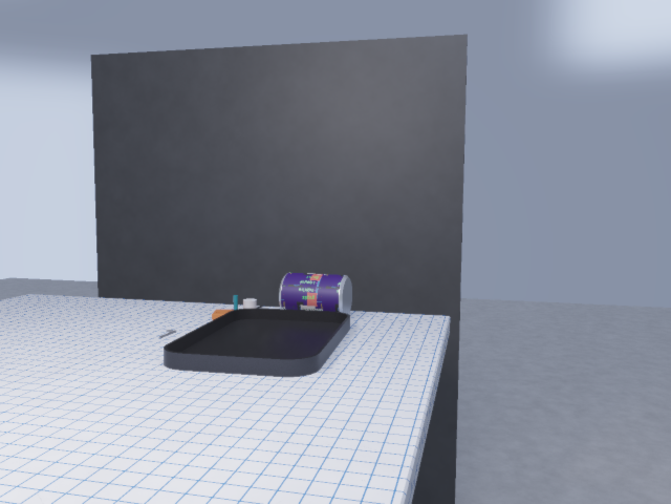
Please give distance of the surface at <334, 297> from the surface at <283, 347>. 18.6 centimeters
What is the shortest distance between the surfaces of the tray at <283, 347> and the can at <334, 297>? 0.8 centimeters
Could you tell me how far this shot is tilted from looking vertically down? 85 degrees
